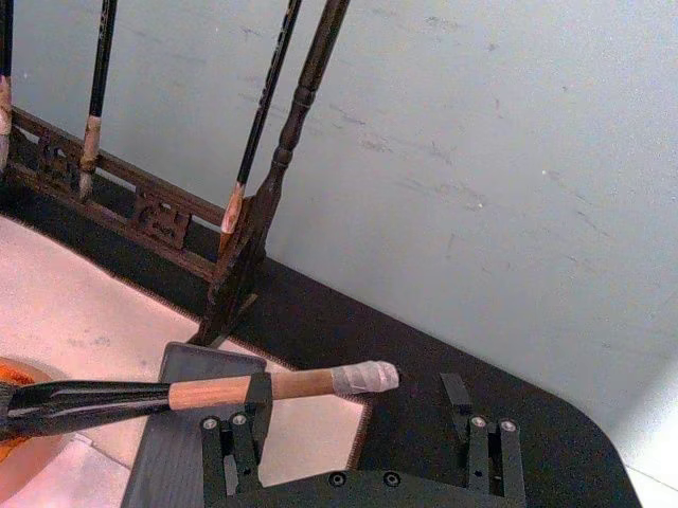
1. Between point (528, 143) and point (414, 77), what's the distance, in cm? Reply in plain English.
The distance from point (528, 143) to point (414, 77) is 12.1 cm.
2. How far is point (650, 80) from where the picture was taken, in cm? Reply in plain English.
The depth of point (650, 80) is 33.9 cm.
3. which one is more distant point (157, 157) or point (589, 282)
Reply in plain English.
Given point (157, 157) and point (589, 282), the farther one from the lens is point (157, 157).
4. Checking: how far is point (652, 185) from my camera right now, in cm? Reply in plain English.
The camera is separated from point (652, 185) by 36.4 cm.
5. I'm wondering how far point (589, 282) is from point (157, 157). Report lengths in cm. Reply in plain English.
Point (157, 157) and point (589, 282) are 49.1 cm apart.
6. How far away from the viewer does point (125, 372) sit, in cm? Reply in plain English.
The distance from the camera to point (125, 372) comes out to 28.1 cm.
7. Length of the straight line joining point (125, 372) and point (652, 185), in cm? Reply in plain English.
The distance of point (125, 372) from point (652, 185) is about 45.2 cm.
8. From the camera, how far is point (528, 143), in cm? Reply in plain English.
Point (528, 143) has a depth from the camera of 38.0 cm.
